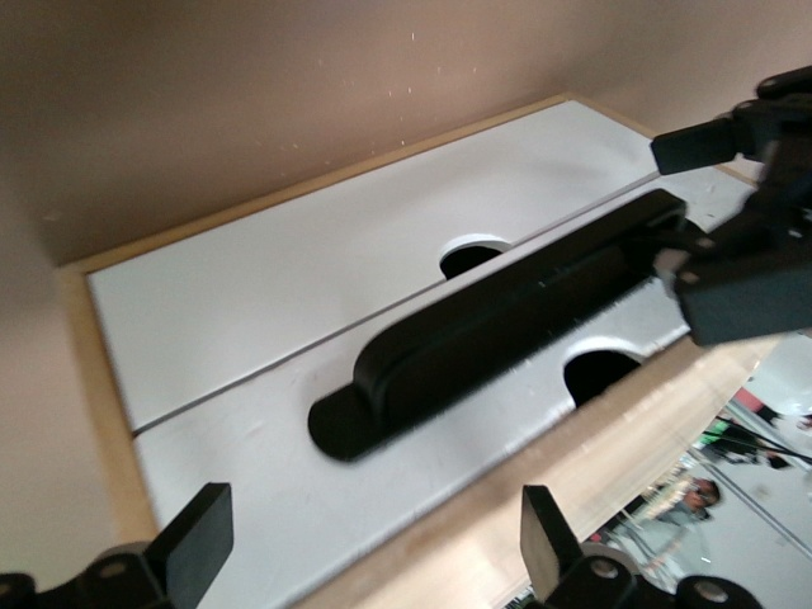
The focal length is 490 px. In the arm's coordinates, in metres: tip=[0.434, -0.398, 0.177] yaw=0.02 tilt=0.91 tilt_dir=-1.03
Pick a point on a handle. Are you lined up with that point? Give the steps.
Handle: at (508, 317)
Going straight down, the gripper lands at: (320, 401)
Gap right in the image ≈ 0.080 m
Gap up in the image ≈ 0.009 m
Image right, in the arm's axes = (cos(yaw), sin(yaw)) = (cos(0.02), sin(0.02)) = (1.000, 0.020)
Image up, in the arm's axes = (-sin(yaw), cos(yaw)) = (-0.020, 1.000)
Move = gap right × image right + gap up × image up = 0.080 × (1.000, 0.020) + 0.009 × (-0.020, 1.000) = (0.080, 0.011) m
Target = tip + move = (0.434, -0.398) + (0.080, 0.011) = (0.514, -0.387) m
Distance to move = √(0.080² + 0.011²) = 0.081 m
Lined up (within 0.02 m)? 0.081 ≥ 0.02, so no
